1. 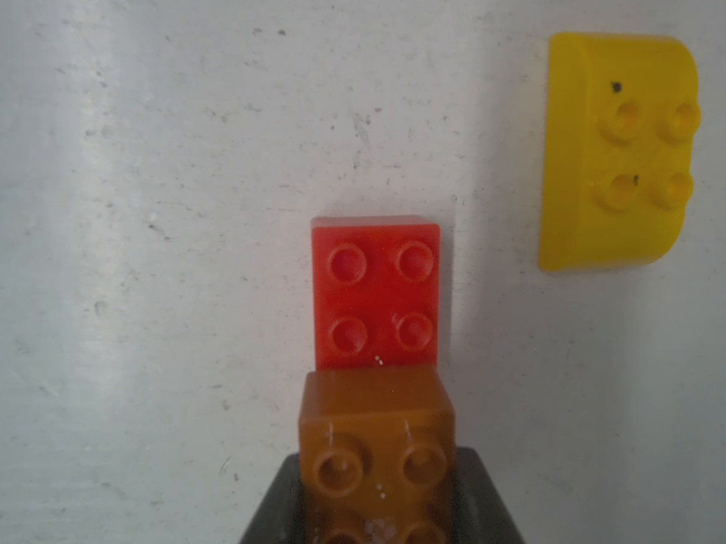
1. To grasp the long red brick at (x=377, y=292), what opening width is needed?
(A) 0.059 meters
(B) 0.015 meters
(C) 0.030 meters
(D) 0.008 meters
C
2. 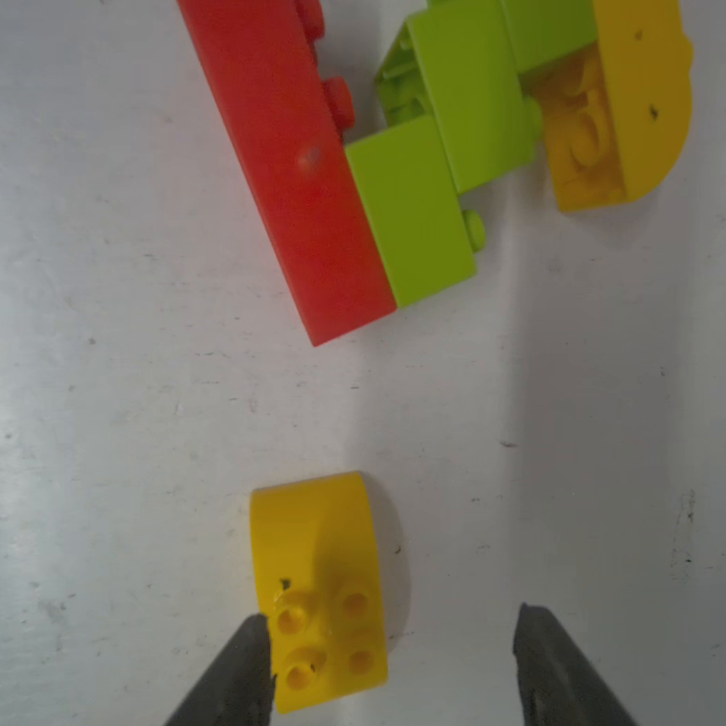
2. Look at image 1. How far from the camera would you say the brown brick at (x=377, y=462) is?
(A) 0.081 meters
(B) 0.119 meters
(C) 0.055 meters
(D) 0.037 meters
A
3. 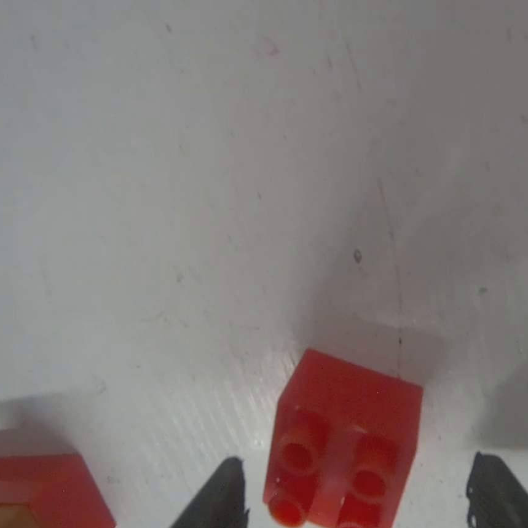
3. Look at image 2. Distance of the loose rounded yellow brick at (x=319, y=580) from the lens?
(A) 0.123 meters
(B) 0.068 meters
A
